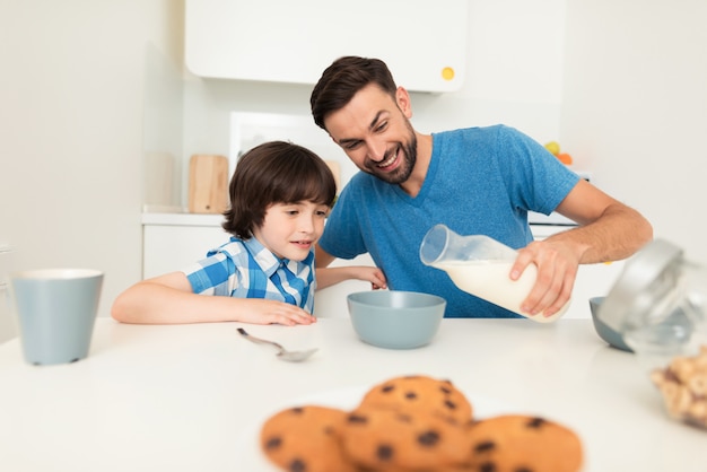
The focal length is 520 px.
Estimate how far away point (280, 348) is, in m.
0.614
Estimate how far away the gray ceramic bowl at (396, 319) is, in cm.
67.4
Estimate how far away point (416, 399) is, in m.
0.379
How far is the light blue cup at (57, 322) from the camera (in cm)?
57.7
